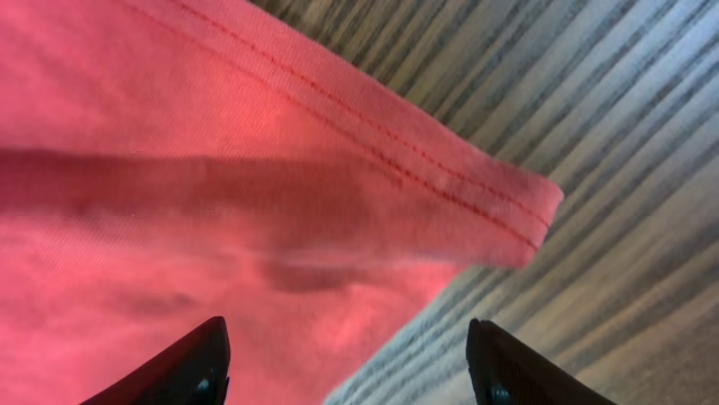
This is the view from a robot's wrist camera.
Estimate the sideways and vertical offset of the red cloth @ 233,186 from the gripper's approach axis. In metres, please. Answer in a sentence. The alignment correction needed for the red cloth @ 233,186 in the gripper frame is 0.033 metres to the left and 0.034 metres up.
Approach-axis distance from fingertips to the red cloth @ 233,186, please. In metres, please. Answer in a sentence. Along where the gripper points, the separation between its tips and the red cloth @ 233,186 is 0.019 metres.
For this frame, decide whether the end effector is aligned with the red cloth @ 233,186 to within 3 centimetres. no
